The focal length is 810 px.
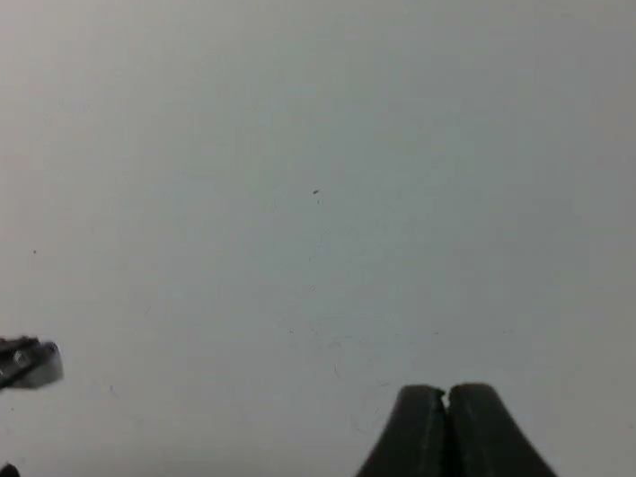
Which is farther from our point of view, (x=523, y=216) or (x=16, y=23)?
(x=16, y=23)

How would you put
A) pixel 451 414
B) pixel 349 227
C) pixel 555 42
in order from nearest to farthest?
pixel 451 414 < pixel 555 42 < pixel 349 227

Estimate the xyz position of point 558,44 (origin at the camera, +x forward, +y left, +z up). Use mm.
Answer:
(595, -180, 146)

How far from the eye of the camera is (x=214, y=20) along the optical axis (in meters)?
0.680

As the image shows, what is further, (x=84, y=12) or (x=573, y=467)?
(x=84, y=12)

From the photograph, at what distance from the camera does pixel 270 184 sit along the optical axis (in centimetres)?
68.6

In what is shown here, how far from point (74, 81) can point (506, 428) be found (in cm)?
69.2

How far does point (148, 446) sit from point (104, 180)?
242 mm

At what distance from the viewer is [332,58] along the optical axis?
653 millimetres

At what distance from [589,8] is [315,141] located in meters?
0.237

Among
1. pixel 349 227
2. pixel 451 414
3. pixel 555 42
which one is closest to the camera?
pixel 451 414

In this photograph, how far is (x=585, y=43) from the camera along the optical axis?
1.931 feet

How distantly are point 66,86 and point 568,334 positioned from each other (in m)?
0.471

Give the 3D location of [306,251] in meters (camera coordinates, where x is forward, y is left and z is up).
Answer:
(0.685, 0.009, -0.010)

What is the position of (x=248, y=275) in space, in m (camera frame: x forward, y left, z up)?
(0.706, 0.058, -0.031)

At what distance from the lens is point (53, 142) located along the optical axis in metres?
0.745

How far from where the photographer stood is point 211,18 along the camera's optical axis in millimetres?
681

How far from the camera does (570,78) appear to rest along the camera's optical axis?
1.954 ft

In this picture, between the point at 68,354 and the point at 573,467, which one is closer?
the point at 573,467

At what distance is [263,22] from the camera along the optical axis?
667mm

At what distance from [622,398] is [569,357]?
52 mm

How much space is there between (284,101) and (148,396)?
11.55 inches

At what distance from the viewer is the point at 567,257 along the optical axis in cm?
61.6
